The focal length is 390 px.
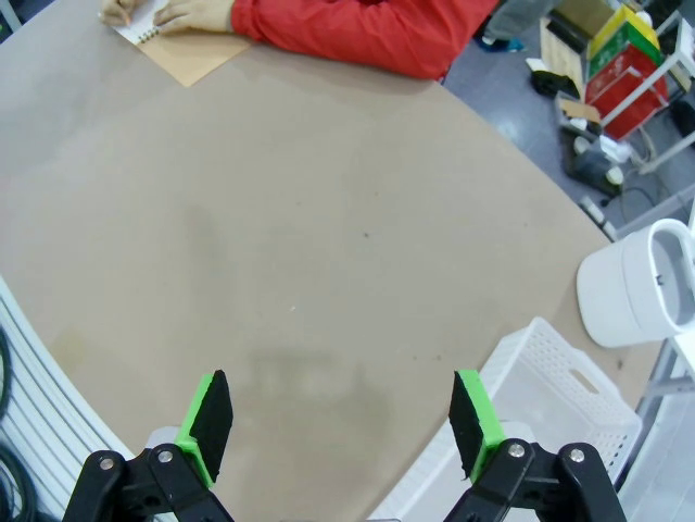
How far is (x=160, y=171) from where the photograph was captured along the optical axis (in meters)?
0.415

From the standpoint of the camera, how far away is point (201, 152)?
428 mm

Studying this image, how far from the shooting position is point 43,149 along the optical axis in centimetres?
39.7

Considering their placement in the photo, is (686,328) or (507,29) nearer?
(686,328)

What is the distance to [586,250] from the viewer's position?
47.8 centimetres

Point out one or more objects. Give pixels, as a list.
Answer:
- white mesh basket [554, 370]

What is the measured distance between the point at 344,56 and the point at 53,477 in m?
0.711

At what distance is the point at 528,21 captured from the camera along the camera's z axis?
5.112ft

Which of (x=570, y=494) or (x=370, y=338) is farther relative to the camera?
(x=370, y=338)

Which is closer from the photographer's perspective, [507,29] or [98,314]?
[98,314]

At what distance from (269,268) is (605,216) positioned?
1809mm

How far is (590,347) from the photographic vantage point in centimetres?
44.1

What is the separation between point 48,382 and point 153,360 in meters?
0.204

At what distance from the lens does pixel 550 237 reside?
1.549 feet

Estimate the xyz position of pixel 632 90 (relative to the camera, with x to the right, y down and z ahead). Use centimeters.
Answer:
(144.3, -91.0, 148.1)

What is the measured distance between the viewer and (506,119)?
165.4 centimetres

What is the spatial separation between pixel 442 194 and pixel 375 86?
0.573 ft

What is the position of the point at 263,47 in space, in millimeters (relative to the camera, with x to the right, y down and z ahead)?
(-118, -311, 483)
